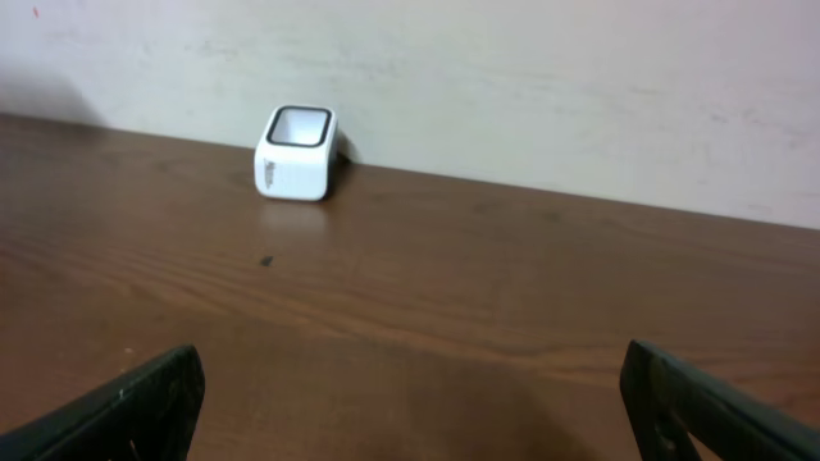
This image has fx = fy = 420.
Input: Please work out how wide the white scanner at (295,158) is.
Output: approximately 9.1cm
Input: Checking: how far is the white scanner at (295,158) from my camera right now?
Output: approximately 48.2cm
